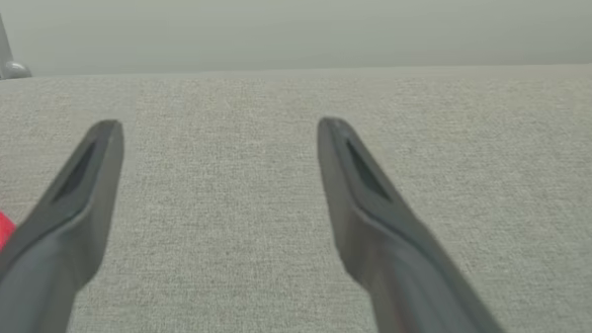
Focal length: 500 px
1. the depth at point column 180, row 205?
30.6 centimeters
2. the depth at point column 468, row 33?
70.4 centimeters
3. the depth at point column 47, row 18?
63.1 centimeters
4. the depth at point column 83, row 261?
7.8 centimeters
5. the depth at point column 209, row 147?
35.2 centimeters
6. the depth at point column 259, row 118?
38.4 centimeters
